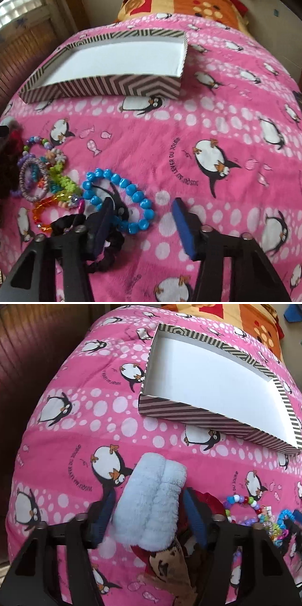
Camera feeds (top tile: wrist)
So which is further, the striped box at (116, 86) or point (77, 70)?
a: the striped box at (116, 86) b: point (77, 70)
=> b
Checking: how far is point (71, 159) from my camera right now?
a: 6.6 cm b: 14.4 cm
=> b
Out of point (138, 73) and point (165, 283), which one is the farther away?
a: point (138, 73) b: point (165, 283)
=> a
